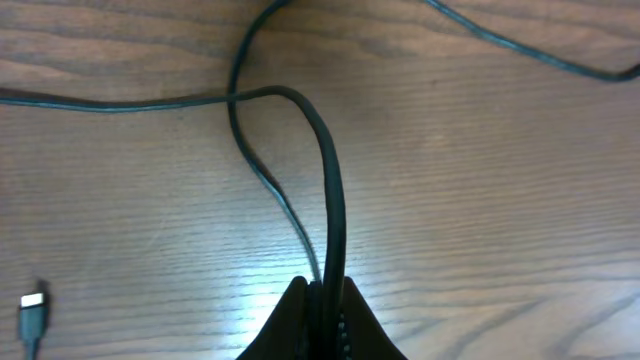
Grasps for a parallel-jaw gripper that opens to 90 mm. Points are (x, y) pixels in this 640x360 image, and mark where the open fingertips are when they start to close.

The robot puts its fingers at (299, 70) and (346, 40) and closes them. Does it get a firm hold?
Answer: No

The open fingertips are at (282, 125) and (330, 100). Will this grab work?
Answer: Yes

